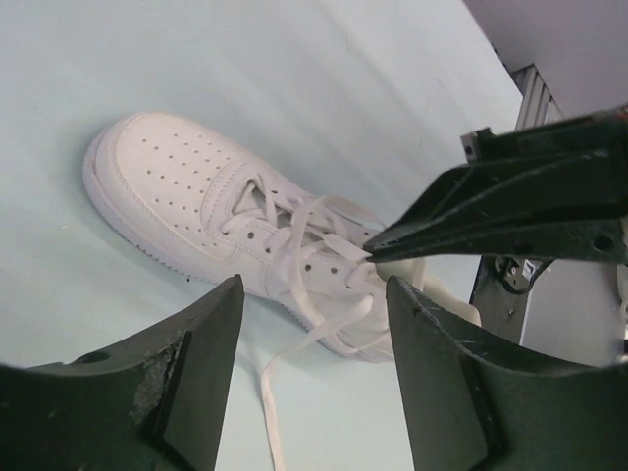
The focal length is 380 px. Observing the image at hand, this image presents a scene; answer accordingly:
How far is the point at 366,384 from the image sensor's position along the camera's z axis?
36.1 centimetres

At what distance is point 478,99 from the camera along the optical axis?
1.796 feet

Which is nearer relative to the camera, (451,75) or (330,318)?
(330,318)

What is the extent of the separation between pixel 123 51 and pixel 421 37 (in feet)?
1.195

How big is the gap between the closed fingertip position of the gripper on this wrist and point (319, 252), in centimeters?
7.7

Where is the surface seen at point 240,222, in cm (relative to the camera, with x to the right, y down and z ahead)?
(-4.4, -0.9, 21.9)

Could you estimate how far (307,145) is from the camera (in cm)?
35.0

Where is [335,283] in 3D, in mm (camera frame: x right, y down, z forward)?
(10, 26, 227)

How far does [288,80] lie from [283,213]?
16.7cm

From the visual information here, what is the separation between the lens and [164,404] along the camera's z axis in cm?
7.2

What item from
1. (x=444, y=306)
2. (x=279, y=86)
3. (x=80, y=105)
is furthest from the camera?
(x=279, y=86)

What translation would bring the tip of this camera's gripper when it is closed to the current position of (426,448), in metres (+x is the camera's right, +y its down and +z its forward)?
(0.029, 0.034, -0.056)

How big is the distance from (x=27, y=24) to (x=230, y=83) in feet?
0.430

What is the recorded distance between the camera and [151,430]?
0.067 meters

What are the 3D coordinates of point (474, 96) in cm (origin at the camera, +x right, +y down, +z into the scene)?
(22.4, -20.2, 54.2)

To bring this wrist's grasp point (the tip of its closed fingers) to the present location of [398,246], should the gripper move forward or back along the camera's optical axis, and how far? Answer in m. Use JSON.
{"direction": "forward", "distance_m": 0.063}

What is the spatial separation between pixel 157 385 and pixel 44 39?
0.264 meters

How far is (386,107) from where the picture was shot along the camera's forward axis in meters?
0.423

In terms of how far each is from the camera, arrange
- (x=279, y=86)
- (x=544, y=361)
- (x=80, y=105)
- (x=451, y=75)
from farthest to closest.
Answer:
(x=451, y=75) → (x=279, y=86) → (x=80, y=105) → (x=544, y=361)

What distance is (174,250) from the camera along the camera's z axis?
9.17 inches

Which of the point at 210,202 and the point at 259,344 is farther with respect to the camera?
the point at 259,344

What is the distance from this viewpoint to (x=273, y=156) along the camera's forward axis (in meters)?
0.327

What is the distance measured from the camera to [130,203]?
21.5cm

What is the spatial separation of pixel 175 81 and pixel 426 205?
203 millimetres

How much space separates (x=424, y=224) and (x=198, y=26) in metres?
0.238

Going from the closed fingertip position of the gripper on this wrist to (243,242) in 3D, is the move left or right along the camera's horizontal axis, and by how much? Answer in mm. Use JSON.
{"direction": "left", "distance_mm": 41}

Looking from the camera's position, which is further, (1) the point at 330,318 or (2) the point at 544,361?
(1) the point at 330,318
